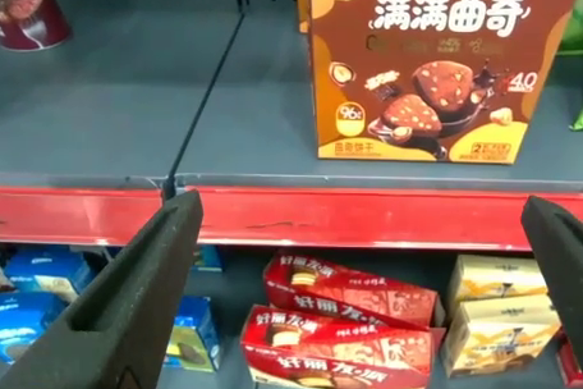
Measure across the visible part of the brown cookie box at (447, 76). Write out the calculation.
Actual span ≈ 14.2 cm
Opposite edges: (313, 76), (546, 76)
Apparent span = 546 - 313 = 233 px
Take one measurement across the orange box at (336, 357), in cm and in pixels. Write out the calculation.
Actual span ≈ 24.7 cm
Opposite edges: (242, 343), (429, 371)
Apparent span = √((429 - 242)² + (371 - 343)²) = 189 px
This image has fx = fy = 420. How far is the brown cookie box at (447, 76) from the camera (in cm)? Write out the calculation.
Depth = focal length × actual span / apparent span = 420 × 14.2 / 233 = 25.6 cm
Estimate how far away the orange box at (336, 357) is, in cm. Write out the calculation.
Depth = focal length × actual span / apparent span = 420 × 24.7 / 189 = 54.9 cm
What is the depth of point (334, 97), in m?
0.266
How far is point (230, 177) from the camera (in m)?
0.293
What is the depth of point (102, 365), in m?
0.069
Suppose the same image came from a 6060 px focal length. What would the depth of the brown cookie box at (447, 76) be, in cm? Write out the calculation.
Depth = focal length × actual span / apparent span = 6060 × 14.2 / 233 = 369.3 cm
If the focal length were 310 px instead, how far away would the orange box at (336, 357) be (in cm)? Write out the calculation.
Depth = focal length × actual span / apparent span = 310 × 24.7 / 189 = 40.5 cm
